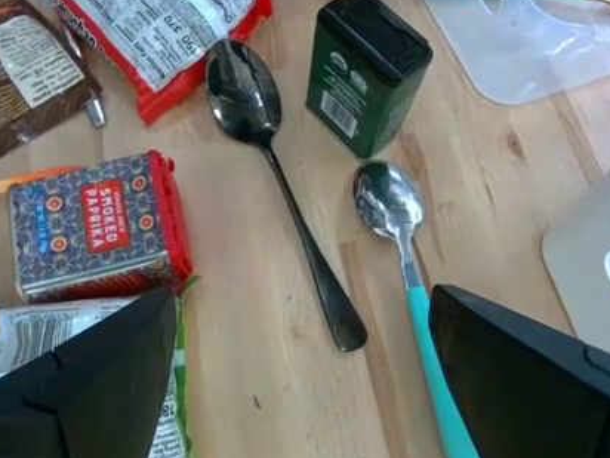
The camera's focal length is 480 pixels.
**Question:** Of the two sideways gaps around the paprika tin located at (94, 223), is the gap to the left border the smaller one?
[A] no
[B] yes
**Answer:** B

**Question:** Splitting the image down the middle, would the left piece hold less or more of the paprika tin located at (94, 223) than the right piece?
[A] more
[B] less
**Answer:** A

